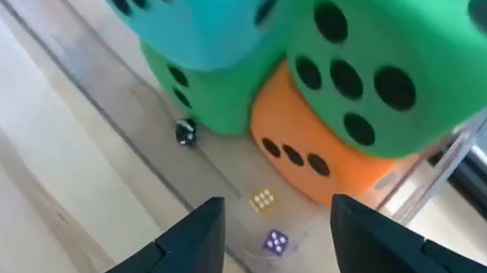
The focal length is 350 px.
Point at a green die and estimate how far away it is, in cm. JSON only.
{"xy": [421, 38], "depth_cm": 10.6}
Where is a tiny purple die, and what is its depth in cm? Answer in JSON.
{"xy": [276, 243], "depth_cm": 23.6}
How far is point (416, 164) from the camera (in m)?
0.261
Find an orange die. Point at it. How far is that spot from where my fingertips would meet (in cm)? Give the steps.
Where the fingertips would meet: at (284, 217), depth ≈ 10.9 cm
Orange die: at (326, 169), depth ≈ 19.0 cm
Ahead = object depth - fingertip depth = 19.0 - 10.9 = 8.1 cm
Right of the fingertips ≈ 3.0 cm
Down from the fingertips ≈ -1.2 cm
Total distance = √(ahead² + right² + down²) = √(8.1² + 3.0² + (-1.2)²) = 8.7 cm
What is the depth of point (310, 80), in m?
0.160
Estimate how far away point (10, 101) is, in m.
0.252
